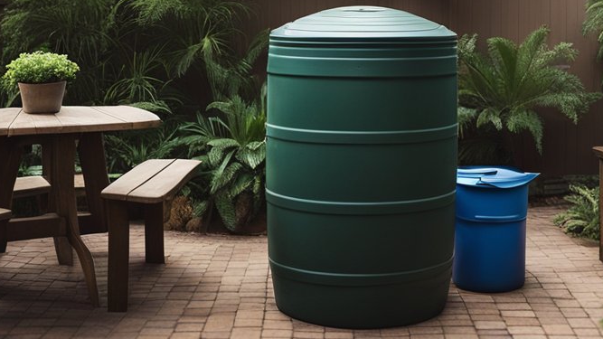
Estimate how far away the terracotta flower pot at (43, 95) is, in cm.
514.5
